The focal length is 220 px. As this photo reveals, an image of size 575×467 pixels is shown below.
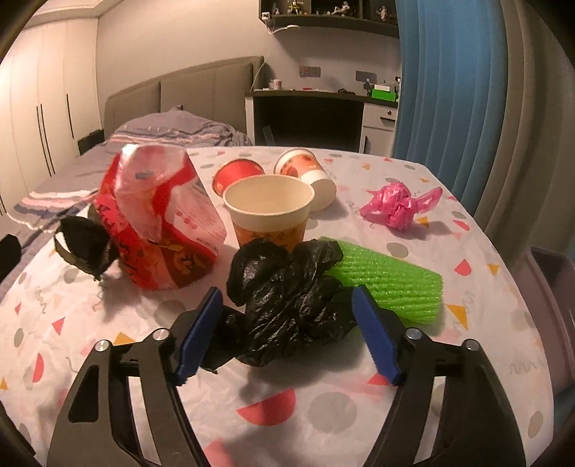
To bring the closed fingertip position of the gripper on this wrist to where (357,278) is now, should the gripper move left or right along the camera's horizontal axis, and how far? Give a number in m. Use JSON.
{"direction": "right", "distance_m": 0.056}

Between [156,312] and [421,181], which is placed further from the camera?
[421,181]

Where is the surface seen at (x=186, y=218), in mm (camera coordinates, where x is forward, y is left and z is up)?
(159, 76, 13)

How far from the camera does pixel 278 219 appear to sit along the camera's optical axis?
0.488 feet

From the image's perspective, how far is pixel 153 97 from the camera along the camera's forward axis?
149.3cm

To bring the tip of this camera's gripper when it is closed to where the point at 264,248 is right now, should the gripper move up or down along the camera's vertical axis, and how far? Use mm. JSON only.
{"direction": "up", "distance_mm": 29}

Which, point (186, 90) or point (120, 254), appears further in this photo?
point (186, 90)

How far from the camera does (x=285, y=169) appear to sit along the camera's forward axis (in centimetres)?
29.4

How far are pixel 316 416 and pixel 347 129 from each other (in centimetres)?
144.5

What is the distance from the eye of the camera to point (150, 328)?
0.155m

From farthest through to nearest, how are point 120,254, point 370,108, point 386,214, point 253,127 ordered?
point 253,127 → point 370,108 → point 386,214 → point 120,254

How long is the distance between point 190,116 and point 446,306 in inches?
70.47

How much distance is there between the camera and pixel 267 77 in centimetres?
150.2

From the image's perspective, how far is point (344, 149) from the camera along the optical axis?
1355mm

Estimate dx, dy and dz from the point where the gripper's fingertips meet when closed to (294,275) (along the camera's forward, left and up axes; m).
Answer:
(0.001, -0.004, 0.013)

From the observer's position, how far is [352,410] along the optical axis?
0.109 metres

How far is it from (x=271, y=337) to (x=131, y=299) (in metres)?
0.158

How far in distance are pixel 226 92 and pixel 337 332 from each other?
5.772ft

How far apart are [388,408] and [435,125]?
92.1 centimetres

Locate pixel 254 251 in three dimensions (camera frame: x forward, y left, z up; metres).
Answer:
(0.136, 0.019, -0.010)

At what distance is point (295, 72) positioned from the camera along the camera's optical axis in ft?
4.789

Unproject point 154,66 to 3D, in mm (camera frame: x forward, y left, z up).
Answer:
(1449, 1311, 1693)

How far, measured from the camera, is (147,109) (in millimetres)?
1544

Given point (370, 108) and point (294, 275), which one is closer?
point (294, 275)

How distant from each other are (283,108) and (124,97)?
173.5cm

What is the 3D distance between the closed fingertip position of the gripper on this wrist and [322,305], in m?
0.021

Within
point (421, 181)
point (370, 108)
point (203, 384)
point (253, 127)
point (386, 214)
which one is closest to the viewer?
point (203, 384)
